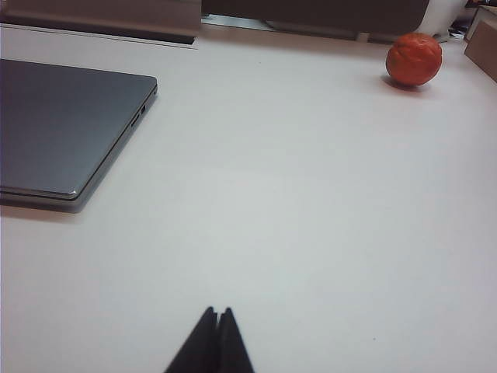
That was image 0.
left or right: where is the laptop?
left
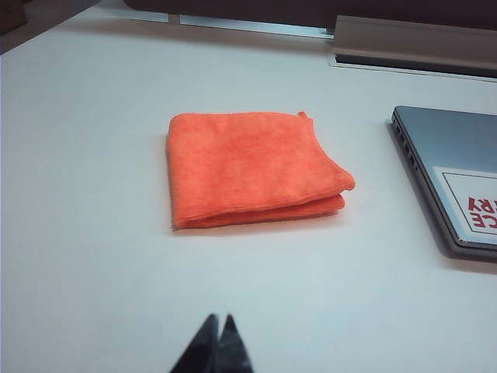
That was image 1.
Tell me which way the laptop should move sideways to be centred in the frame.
left
